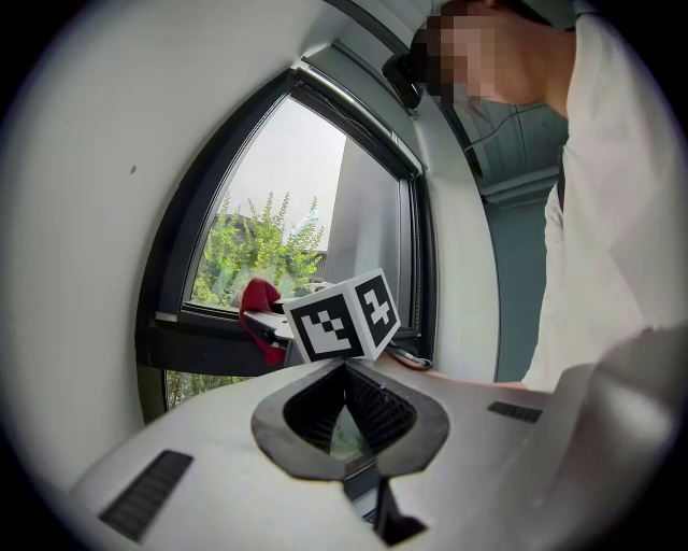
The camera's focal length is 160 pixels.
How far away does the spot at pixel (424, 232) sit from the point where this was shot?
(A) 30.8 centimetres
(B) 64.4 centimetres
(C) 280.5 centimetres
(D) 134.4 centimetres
(B)
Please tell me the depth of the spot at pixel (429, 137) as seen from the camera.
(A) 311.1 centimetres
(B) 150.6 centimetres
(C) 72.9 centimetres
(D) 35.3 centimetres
(C)
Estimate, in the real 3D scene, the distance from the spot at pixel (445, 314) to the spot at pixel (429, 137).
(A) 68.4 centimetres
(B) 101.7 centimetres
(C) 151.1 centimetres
(B)
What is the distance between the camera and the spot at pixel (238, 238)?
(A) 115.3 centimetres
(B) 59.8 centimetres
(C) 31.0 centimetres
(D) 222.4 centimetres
(C)
